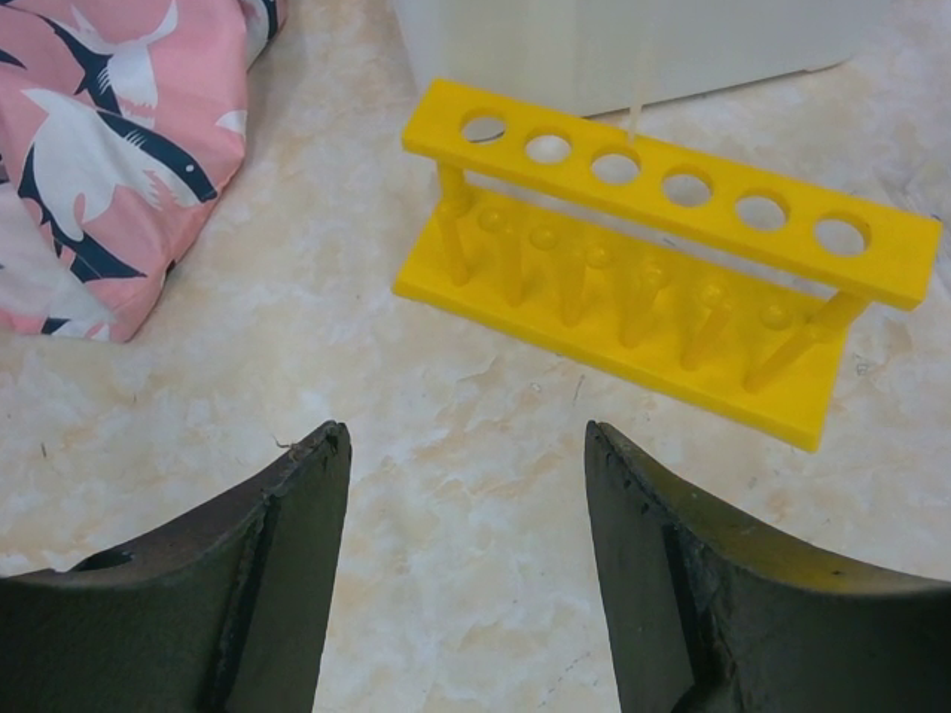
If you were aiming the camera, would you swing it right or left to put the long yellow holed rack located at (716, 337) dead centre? right
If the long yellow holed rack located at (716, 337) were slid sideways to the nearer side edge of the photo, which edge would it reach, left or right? right
